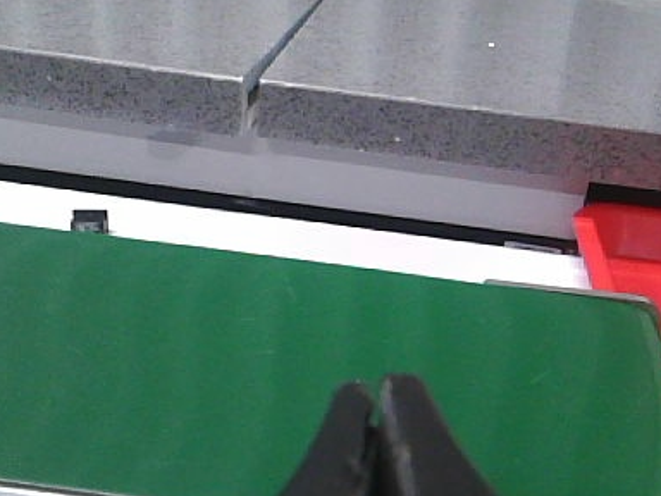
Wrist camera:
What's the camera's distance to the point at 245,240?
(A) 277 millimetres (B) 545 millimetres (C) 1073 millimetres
(B) 545 millimetres
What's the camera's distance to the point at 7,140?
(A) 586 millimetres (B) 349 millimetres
(A) 586 millimetres
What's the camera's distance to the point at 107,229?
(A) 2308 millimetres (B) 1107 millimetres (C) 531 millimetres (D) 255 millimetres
(C) 531 millimetres
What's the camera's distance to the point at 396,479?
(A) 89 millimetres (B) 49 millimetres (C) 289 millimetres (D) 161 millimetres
(A) 89 millimetres
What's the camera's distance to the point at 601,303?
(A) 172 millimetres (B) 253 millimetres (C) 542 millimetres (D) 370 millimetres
(D) 370 millimetres
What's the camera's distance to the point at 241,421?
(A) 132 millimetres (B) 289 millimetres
(B) 289 millimetres
